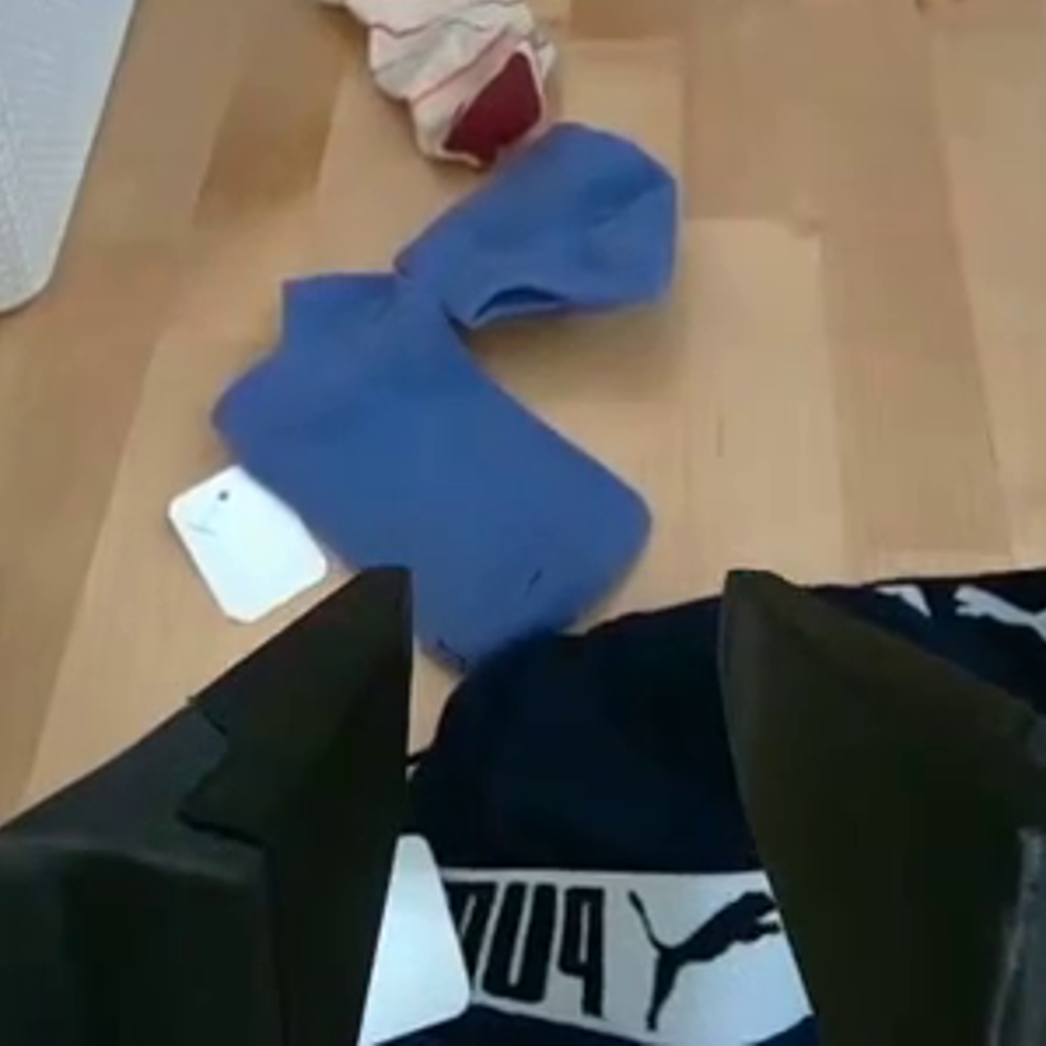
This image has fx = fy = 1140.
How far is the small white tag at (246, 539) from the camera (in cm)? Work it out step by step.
True size ~ 3.3 cm
Opposite edges: (198, 569), (291, 513)
Size in the image = sqrt((291 - 198)**2 + (569 - 513)**2) = 109 px
Distance = focal length * true size / size in the image = 1140 * 3.3 / 109 = 34.5 cm
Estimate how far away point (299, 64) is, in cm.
47.8
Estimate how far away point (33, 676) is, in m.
0.339
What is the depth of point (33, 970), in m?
0.035
